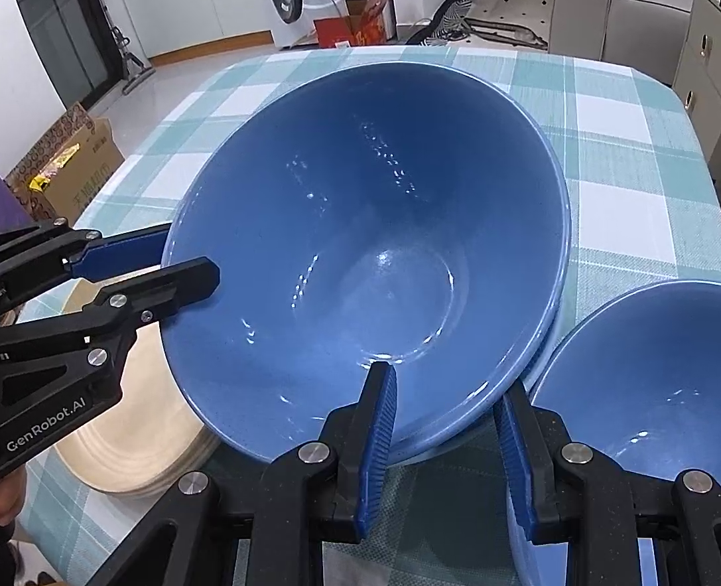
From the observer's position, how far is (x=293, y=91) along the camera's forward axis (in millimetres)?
181

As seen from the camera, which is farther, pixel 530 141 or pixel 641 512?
pixel 530 141

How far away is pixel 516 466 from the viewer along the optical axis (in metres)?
0.078

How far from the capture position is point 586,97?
348 millimetres

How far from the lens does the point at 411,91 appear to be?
169mm

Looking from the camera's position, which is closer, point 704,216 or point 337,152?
point 337,152

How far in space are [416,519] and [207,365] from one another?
128 millimetres

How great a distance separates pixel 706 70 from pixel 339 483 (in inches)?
42.81

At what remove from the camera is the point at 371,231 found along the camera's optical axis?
214 mm

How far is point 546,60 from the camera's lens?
1.323 ft

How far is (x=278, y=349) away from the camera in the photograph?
0.617 feet

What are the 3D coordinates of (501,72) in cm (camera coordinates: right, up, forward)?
(15.4, 25.9, 40.2)

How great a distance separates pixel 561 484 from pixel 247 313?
6.11 inches

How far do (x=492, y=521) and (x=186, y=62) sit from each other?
270.0 centimetres

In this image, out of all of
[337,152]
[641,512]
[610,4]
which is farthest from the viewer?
[610,4]

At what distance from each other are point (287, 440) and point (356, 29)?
1524 mm

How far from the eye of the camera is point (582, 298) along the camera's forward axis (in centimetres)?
23.1

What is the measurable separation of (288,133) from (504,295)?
0.131m

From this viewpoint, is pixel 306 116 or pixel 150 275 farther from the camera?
pixel 306 116

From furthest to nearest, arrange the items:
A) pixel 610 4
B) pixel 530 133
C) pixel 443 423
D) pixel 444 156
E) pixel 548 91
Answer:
1. pixel 610 4
2. pixel 548 91
3. pixel 444 156
4. pixel 530 133
5. pixel 443 423

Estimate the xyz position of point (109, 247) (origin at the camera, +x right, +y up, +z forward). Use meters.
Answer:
(-0.117, 0.019, 0.159)

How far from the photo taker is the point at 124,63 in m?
1.985

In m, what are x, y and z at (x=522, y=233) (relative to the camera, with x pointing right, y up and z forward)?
(0.061, 0.022, 0.144)
